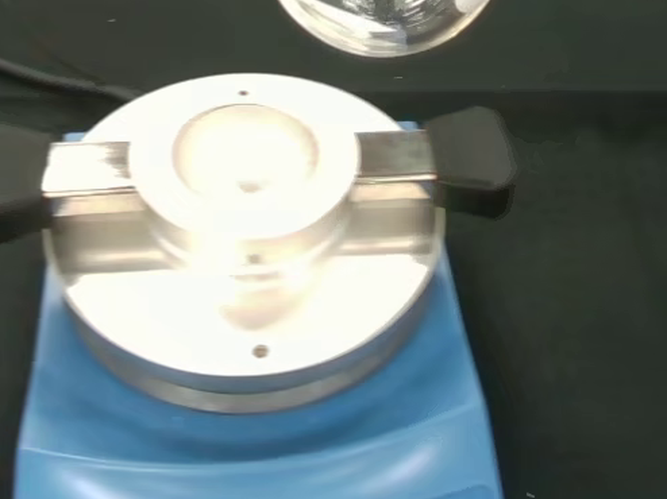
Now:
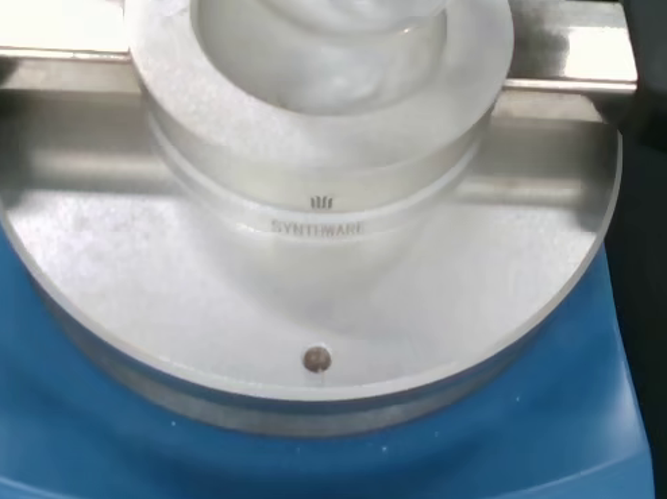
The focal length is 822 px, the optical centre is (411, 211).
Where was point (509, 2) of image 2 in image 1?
[356, 135]
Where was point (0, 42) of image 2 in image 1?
[57, 189]
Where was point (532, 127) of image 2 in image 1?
[383, 206]
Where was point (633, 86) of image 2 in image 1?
[434, 175]
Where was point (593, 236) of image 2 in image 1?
[425, 267]
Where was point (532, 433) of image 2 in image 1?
[406, 398]
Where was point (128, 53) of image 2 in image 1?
[134, 186]
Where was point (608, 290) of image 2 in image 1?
[453, 309]
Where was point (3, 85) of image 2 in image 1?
[59, 213]
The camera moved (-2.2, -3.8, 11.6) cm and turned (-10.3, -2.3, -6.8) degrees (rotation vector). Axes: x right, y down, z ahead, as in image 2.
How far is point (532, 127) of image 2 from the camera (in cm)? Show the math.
Match in image 1: (383, 206)
Lens distortion: small
With the camera's turn undone = (383, 206) rotated by (10.3, 2.3, 6.8) degrees = (426, 55)
Parallax in x = 426 - 532 = -106 px
Pixels from centre = 426 - 411 = 15 px
Depth = (focal length × move right - pixels from centre × move ahead) / parallax = (822 × (-2.2) - 15 × 11.6) / (-106) = (-1808.4 - 174) / (-106) = -1982.4 / (-106) = 18.7 cm
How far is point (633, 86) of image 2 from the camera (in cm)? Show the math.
Match in image 1: (434, 175)
Lens distortion: small
With the camera's turn undone = (434, 175) rotated by (10.3, 2.3, 6.8) degrees = (481, 29)
Parallax in x = 481 - 633 = -152 px
Pixels from centre = 481 - 411 = 70 px
Depth = (focal length × move right - pixels from centre × move ahead) / parallax = (822 × (-2.2) - 70 × 11.6) / (-152) = (-1808.4 - 812) / (-152) = -2620.4 / (-152) = 17.2 cm
